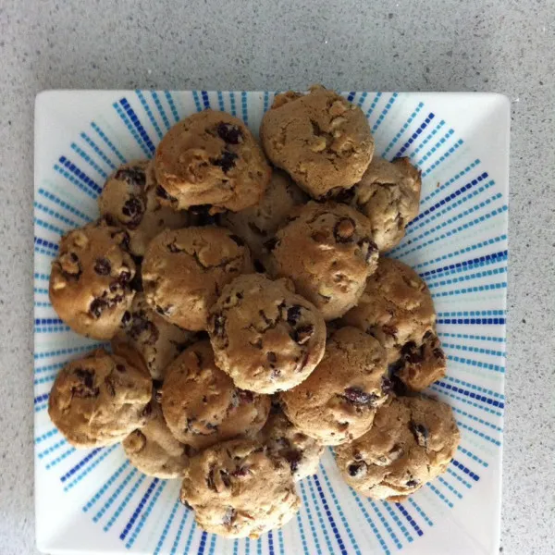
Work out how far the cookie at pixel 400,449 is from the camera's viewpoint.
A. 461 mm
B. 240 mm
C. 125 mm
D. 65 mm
A

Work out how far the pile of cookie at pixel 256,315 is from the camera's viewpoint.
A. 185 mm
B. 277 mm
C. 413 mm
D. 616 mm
C

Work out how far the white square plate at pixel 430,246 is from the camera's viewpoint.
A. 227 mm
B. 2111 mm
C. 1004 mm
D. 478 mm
D

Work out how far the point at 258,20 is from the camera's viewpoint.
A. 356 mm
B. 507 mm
B

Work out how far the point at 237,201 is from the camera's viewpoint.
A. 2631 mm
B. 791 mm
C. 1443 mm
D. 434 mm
D

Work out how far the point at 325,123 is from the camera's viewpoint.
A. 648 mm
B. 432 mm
B

